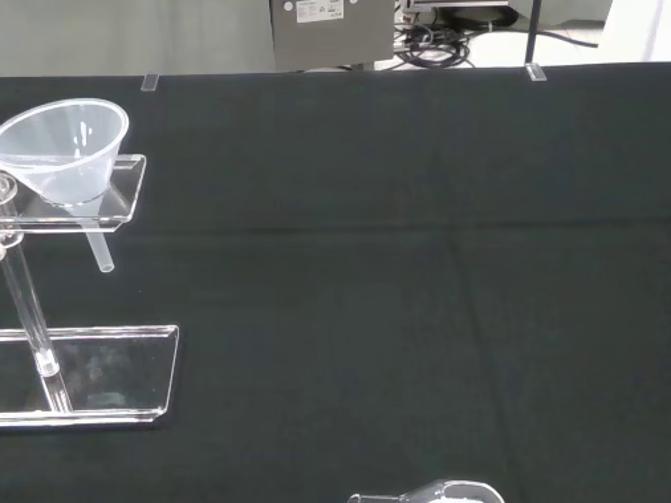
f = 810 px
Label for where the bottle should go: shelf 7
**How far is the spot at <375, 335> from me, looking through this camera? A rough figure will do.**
Approximately 27 inches.

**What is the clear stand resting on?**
A black cloth

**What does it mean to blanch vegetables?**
Boil briefly, then chill quickly

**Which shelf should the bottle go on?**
The bottle should go on shelf 7.

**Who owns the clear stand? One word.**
Unknown

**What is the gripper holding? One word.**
Nothing

